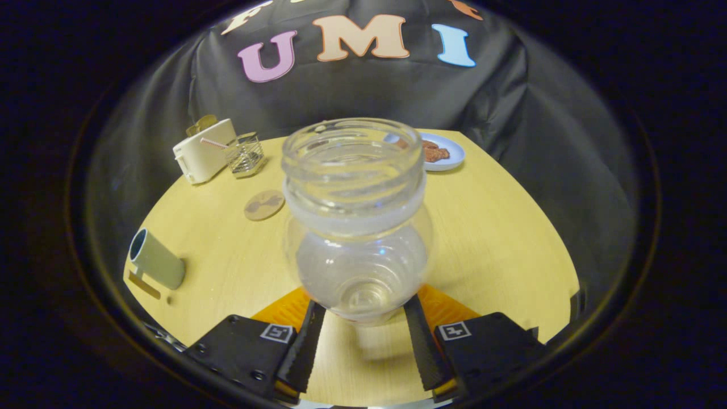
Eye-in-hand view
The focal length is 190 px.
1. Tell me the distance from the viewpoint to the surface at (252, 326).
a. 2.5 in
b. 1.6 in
a. 2.5 in
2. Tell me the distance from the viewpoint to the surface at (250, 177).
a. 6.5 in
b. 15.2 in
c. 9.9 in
b. 15.2 in
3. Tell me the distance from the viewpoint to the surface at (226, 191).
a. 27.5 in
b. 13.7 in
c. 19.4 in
b. 13.7 in
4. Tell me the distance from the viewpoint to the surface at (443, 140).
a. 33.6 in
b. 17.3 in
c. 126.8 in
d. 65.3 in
b. 17.3 in
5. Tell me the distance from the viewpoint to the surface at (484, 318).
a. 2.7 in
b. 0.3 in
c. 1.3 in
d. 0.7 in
a. 2.7 in
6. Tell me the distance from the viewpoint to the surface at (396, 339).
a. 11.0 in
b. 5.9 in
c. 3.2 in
b. 5.9 in
